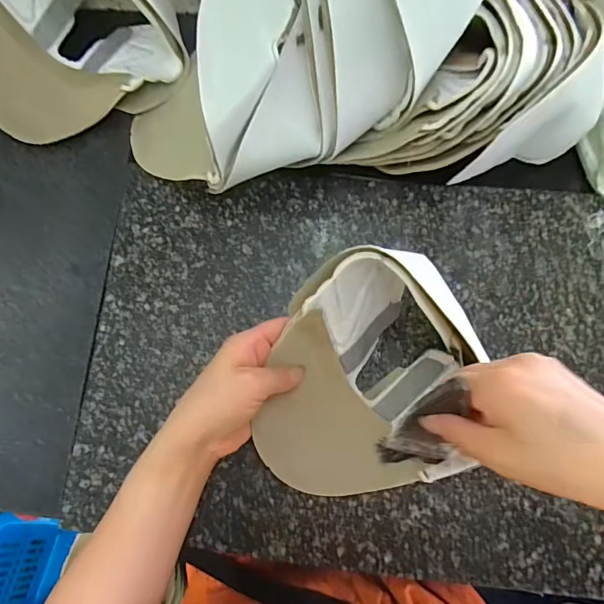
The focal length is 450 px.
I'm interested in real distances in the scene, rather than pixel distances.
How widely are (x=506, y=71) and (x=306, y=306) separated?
0.224 metres

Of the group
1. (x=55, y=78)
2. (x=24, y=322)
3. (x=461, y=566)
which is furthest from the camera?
(x=55, y=78)

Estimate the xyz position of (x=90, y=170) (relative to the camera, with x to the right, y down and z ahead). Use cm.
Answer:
(-21.2, -12.9, 44.7)

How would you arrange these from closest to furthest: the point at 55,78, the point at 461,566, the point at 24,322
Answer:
the point at 461,566, the point at 24,322, the point at 55,78

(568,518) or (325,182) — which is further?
(325,182)

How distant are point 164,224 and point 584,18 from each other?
389mm

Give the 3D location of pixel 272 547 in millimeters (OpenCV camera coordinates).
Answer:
(-25, 203, 346)

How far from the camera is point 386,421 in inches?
14.54

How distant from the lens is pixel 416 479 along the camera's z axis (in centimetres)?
35.7

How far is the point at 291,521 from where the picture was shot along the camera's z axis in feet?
1.158

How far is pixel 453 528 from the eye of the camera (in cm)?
35.5

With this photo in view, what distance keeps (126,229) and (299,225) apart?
6.57 inches

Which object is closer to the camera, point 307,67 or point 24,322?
point 307,67

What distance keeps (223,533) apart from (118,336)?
19.9 cm

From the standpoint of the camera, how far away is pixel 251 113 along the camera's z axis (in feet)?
1.192

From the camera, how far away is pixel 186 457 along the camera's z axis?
0.986ft

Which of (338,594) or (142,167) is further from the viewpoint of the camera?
(142,167)

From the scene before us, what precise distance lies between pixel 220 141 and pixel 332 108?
0.091 metres

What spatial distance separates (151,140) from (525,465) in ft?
1.389

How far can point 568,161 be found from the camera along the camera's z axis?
1.518 feet

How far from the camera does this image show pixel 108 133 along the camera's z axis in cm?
45.4

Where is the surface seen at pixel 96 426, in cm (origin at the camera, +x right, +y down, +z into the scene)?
(-18.4, 11.1, 37.3)

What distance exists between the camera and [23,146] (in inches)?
17.72
